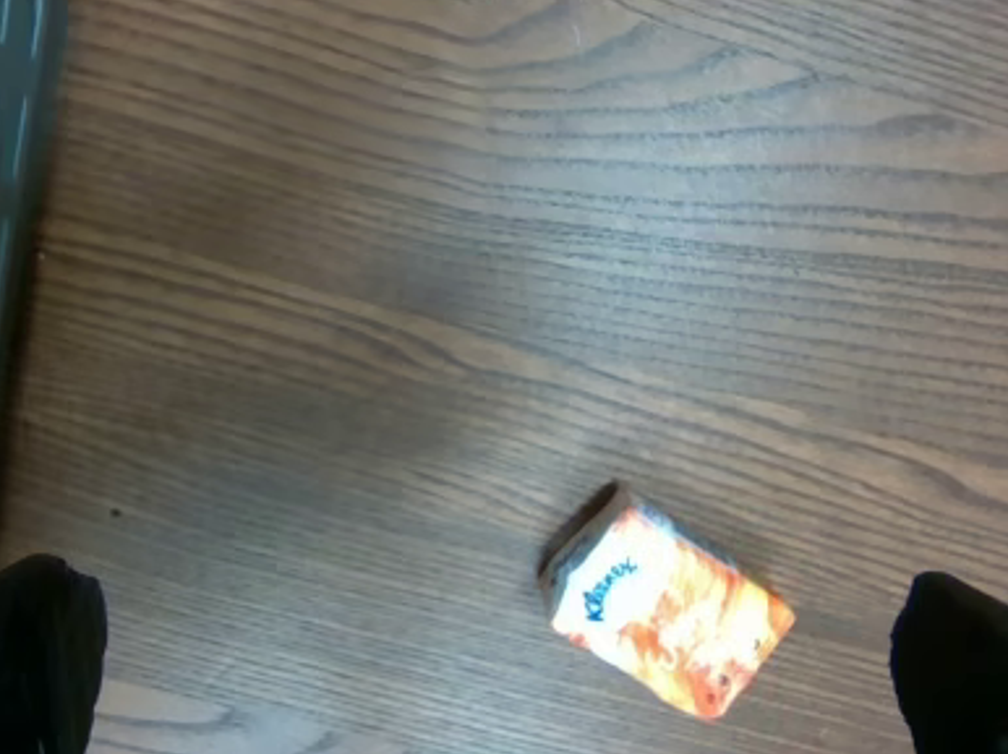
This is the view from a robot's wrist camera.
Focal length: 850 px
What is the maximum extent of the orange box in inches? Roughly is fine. 3 inches
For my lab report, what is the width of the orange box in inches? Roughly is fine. 2 inches
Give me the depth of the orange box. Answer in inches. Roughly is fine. 12 inches
